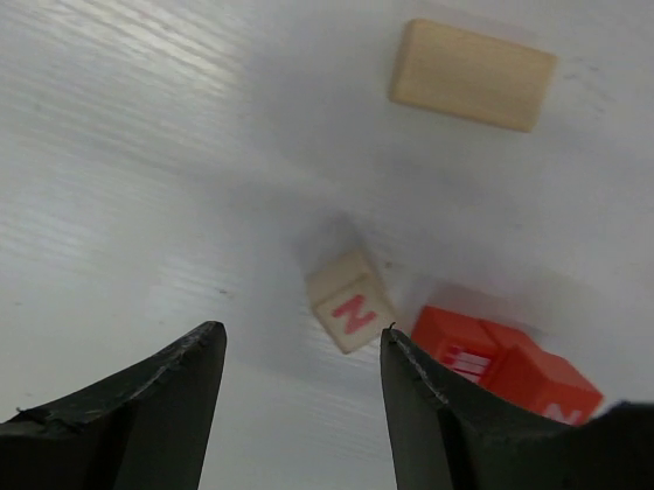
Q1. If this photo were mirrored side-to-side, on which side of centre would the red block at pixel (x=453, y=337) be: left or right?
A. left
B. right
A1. A. left

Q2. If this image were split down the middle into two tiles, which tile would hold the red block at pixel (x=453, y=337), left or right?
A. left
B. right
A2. B. right

